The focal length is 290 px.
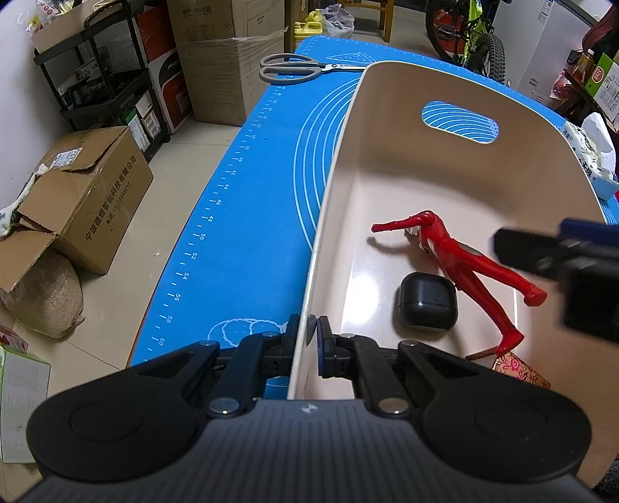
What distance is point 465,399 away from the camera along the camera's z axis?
0.057 m

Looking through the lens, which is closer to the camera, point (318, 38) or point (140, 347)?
point (140, 347)

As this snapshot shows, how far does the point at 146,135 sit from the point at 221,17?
49.4cm

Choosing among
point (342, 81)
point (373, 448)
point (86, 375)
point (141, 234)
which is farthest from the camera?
point (141, 234)

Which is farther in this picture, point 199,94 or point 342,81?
point 199,94

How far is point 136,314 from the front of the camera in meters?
0.662

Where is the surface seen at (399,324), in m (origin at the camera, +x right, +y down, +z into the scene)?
(0.070, 0.056, 0.216)

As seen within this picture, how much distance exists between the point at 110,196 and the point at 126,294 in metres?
0.287

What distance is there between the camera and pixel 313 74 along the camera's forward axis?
1.246 feet

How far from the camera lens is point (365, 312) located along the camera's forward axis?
0.724 feet

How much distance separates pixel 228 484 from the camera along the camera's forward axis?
0.036 meters

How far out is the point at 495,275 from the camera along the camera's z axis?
0.168m

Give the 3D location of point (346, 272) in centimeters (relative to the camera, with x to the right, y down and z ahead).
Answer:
(2.9, 1.7, 23.4)

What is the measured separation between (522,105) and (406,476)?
0.296 meters

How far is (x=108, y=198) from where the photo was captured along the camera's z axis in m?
0.669

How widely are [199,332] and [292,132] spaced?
243mm

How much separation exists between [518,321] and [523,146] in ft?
0.566

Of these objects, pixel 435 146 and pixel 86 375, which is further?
pixel 86 375

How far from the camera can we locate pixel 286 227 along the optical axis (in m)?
0.258

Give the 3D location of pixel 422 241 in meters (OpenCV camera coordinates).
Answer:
(0.093, -0.010, 0.228)

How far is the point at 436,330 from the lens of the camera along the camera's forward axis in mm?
211

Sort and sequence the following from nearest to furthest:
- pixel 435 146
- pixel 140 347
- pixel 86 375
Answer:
pixel 140 347 → pixel 435 146 → pixel 86 375

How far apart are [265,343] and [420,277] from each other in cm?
14.8
